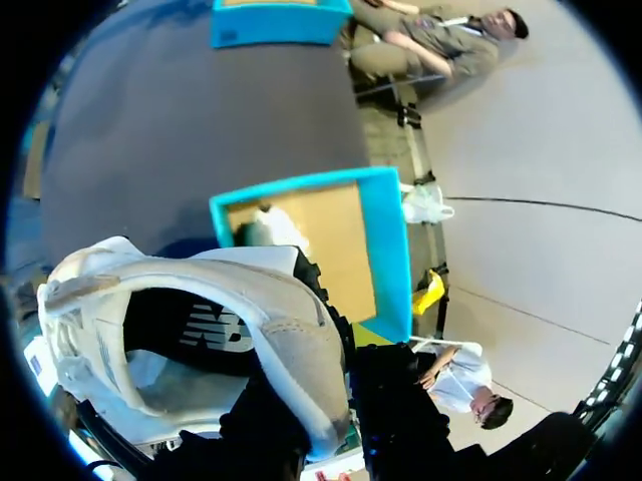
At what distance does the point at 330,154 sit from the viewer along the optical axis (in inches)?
17.14

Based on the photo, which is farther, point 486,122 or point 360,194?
point 486,122

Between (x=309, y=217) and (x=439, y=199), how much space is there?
122.4cm

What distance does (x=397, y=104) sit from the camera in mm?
1327

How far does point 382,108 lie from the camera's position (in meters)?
1.327

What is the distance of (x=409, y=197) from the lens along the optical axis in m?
1.482

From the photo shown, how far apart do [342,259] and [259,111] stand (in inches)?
14.82

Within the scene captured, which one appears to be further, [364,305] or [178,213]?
[364,305]

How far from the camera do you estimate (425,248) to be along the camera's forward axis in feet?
5.557

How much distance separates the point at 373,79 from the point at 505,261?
4.526ft

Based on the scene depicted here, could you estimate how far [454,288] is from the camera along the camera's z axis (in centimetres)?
169.6

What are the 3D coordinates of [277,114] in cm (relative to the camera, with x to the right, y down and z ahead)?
(-12.2, -27.8, 37.1)

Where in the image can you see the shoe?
[202,312]

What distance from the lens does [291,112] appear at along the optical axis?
38.2cm

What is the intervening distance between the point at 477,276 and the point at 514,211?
2.104ft

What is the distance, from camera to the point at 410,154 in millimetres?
1489

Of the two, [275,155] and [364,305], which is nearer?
[275,155]

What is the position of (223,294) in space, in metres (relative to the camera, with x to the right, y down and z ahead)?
(-0.043, 0.018, 0.071)
